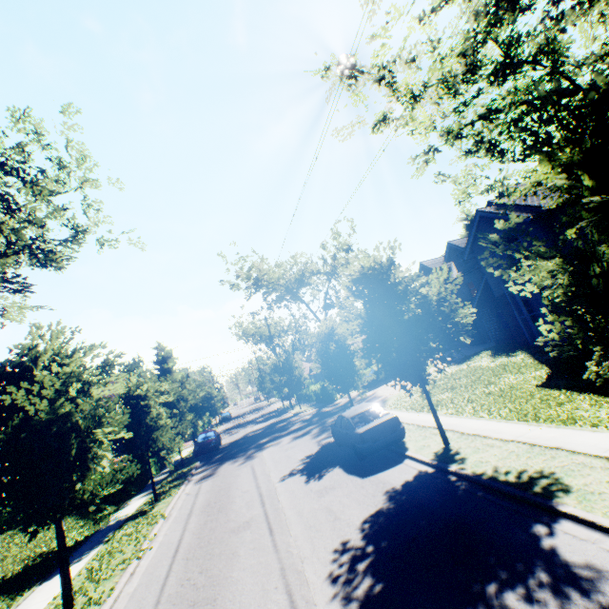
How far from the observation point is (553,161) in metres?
4.71

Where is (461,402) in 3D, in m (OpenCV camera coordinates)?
(7.60, 4.78, 14.79)

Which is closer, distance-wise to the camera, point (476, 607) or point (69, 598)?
point (476, 607)

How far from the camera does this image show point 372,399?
955 inches

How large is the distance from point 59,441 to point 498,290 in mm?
22569

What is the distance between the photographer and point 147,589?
7.41 meters

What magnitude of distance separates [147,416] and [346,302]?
11456mm

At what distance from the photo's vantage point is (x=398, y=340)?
9.66 metres

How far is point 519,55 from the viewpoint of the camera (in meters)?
8.67

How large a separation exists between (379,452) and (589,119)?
13.2 meters

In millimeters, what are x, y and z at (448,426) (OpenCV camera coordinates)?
(5511, 4674, 11641)

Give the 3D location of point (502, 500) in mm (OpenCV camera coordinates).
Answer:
(4082, 4043, 6266)

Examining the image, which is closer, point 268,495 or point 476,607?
point 476,607

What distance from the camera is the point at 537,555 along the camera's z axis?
4.67 metres

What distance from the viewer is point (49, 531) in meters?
14.9

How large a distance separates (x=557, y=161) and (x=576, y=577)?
5.92 m

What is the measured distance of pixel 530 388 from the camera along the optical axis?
12875 millimetres

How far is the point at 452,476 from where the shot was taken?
7988 mm

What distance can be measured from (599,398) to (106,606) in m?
14.6

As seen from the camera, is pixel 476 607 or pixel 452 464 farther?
pixel 452 464

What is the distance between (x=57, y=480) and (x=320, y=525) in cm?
640

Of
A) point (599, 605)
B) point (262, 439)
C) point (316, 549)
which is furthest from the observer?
point (262, 439)

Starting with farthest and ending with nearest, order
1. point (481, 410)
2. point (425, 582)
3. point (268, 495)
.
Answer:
point (481, 410), point (268, 495), point (425, 582)
